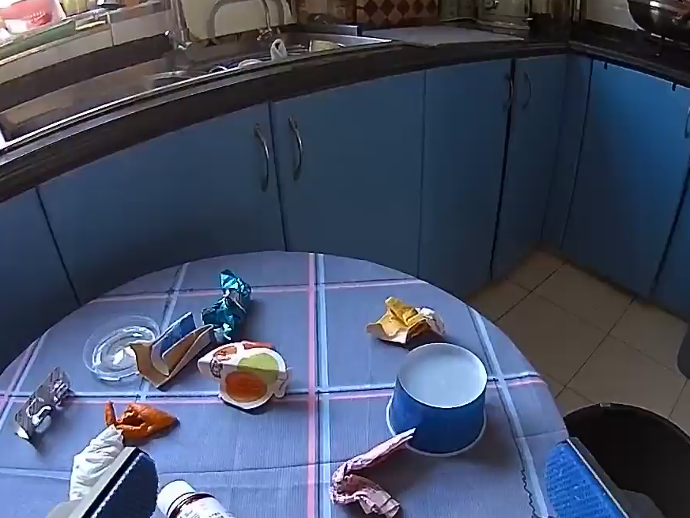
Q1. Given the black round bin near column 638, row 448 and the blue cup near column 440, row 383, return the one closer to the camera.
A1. The blue cup

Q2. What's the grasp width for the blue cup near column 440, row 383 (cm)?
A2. 7.4 centimetres

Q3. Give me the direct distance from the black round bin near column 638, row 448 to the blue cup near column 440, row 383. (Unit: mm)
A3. 316 millimetres

